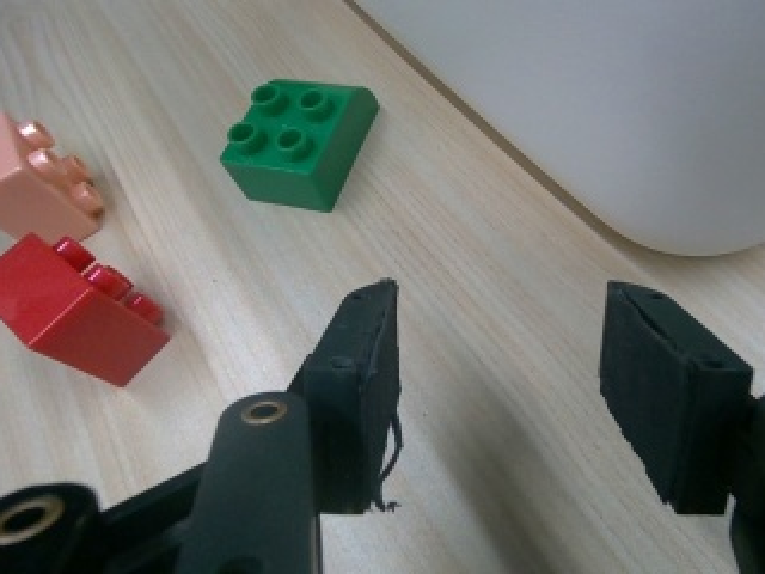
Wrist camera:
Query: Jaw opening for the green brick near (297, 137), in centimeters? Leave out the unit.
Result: 3.6
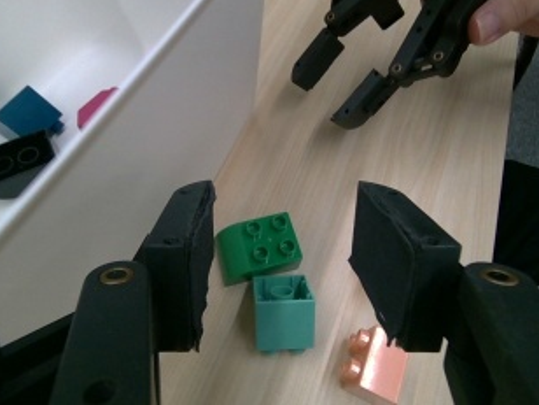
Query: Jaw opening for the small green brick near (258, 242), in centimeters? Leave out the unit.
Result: 3.3
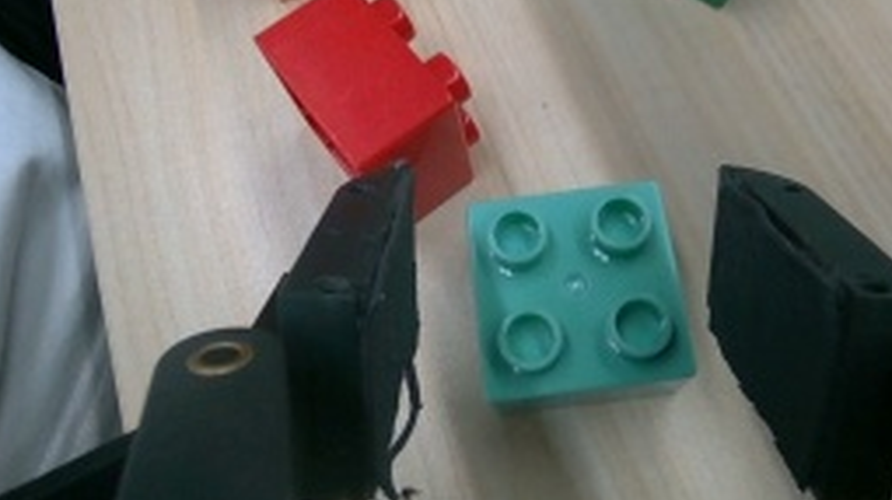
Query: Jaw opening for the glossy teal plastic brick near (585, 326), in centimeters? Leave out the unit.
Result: 3.0
